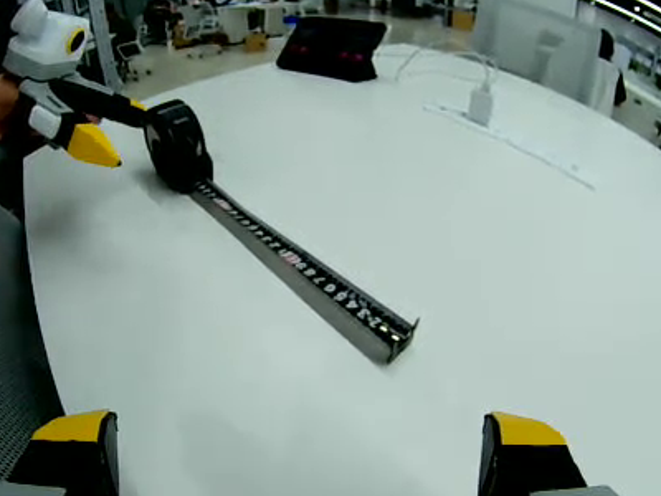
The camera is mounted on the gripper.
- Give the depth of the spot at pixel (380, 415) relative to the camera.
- roughly 170 millimetres
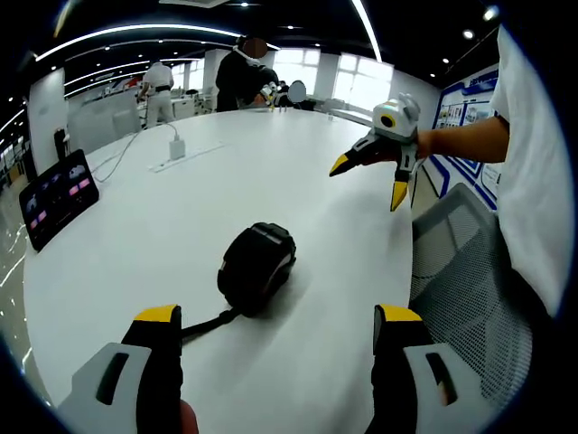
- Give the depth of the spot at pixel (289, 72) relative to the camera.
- roughly 4622 millimetres
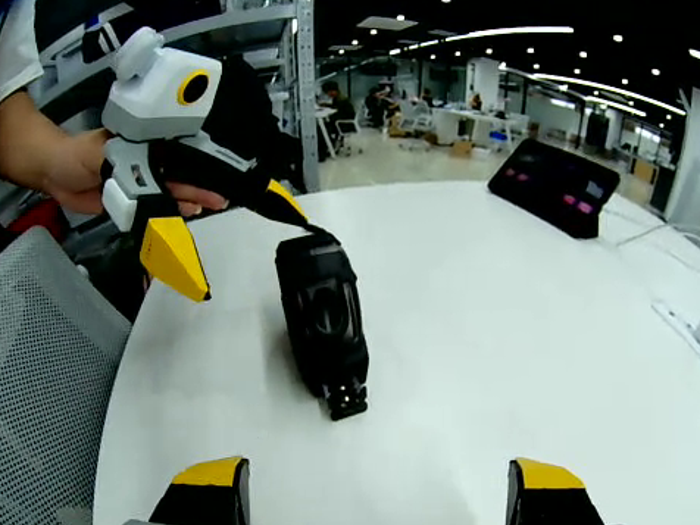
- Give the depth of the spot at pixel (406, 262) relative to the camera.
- roughly 343 millimetres
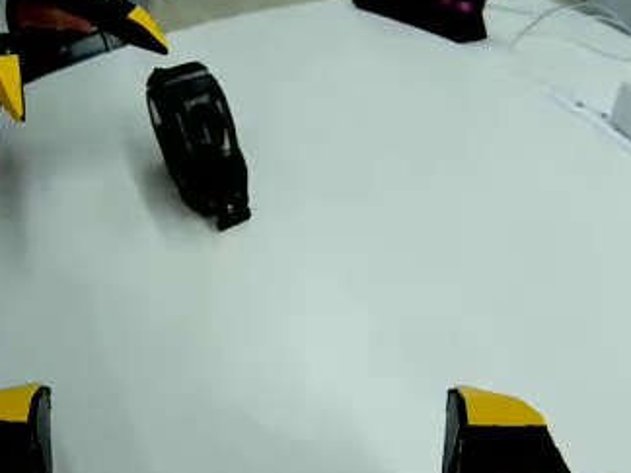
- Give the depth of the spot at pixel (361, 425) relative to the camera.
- roughly 170 millimetres
